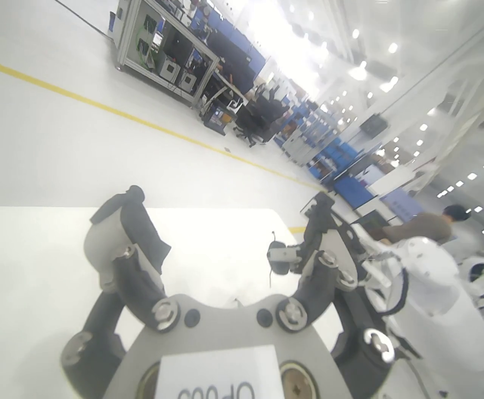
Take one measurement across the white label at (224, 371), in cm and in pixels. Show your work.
True size ~ 3.4 cm
Opposite edges: (157, 371), (279, 371)
Apparent size = 279 - 157 = 122 px
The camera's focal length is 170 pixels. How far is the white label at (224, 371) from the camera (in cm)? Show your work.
Distance = focal length * true size / apparent size = 170 * 3.4 / 122 = 4.7 cm
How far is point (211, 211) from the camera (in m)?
0.59
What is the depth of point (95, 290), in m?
0.28
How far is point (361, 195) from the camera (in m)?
5.50
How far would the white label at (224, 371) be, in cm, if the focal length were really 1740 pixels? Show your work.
Distance = focal length * true size / apparent size = 1740 * 3.4 / 122 = 48.5 cm
